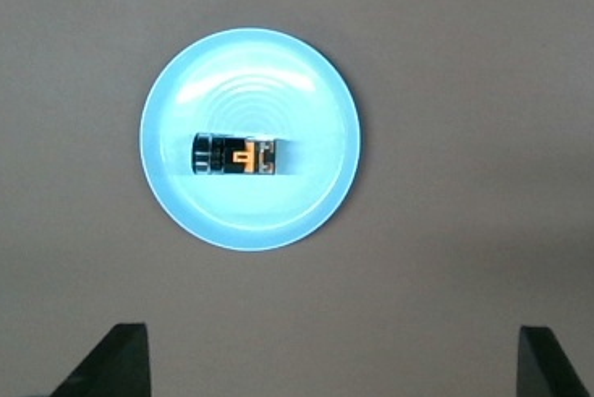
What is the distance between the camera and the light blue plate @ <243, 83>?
Around 0.536 meters.

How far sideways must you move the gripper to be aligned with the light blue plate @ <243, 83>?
0.100 meters left.

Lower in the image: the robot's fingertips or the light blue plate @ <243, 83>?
The robot's fingertips.

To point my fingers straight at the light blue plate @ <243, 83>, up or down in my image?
Up.

